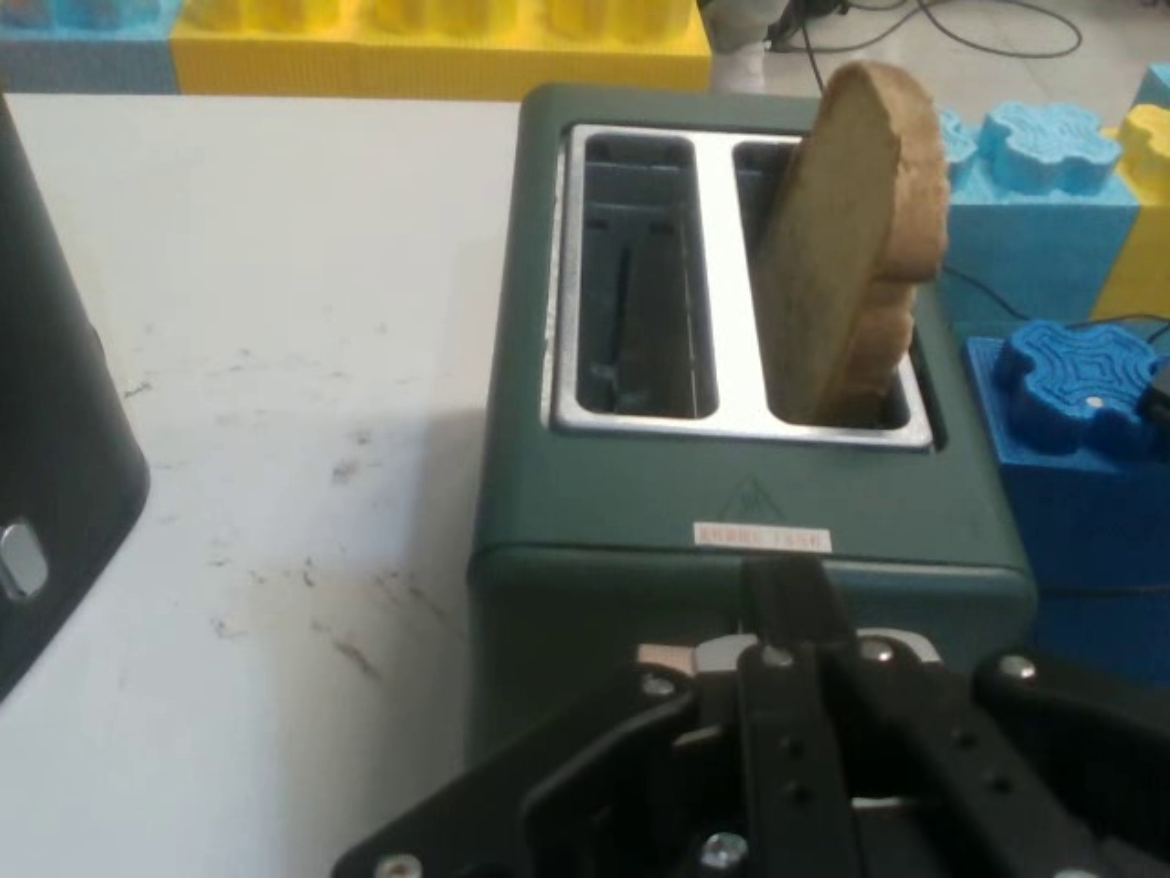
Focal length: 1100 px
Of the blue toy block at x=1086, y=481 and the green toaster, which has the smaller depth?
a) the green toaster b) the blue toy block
a
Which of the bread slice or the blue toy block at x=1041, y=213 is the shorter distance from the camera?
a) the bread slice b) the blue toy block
a
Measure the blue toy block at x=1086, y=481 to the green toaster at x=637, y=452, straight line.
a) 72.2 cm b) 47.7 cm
a
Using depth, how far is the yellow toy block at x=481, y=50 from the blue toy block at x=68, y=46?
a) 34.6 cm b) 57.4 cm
a
